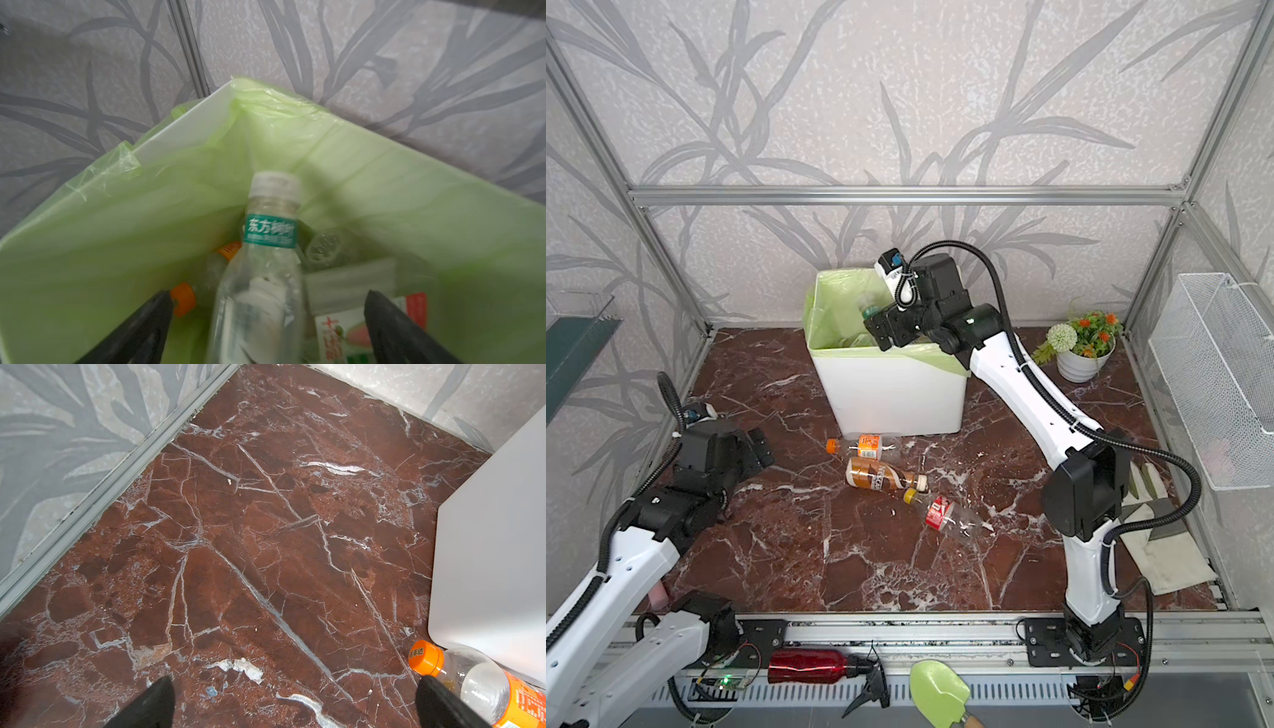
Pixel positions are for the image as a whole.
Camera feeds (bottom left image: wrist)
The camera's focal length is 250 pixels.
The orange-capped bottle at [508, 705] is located 9.2 in from the end effector's fingertips.
